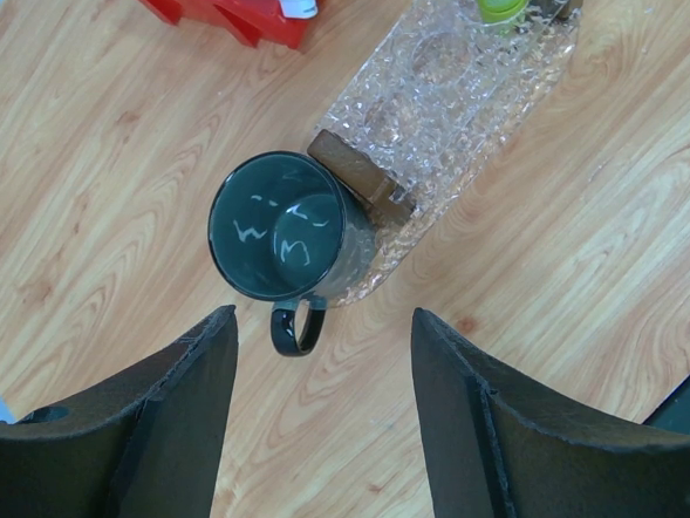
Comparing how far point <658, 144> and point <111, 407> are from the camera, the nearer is point <111, 407>.
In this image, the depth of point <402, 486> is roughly 35cm.
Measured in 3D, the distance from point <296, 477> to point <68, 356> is 24cm.
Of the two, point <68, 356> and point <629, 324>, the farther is point <68, 356>.
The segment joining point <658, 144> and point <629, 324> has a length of 11cm.
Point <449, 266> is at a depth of 36cm.
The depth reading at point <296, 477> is 38cm.
